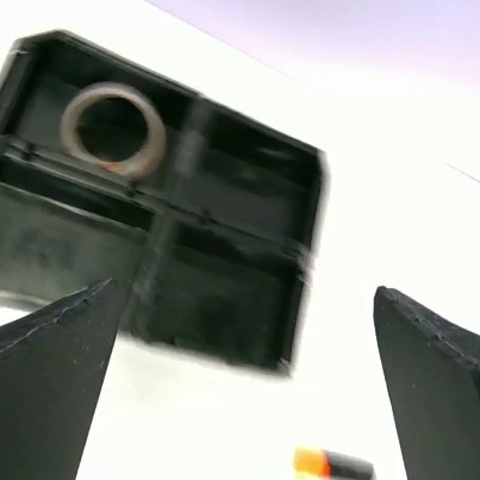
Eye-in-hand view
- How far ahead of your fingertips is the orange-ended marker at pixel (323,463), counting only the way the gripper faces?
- The orange-ended marker at pixel (323,463) is 5.7 cm ahead.
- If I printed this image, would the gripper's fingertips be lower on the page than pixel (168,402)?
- No.
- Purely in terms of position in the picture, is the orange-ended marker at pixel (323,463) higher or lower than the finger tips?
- The orange-ended marker at pixel (323,463) is lower in the picture.
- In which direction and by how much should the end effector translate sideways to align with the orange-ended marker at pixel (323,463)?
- 7.3 cm to the right.
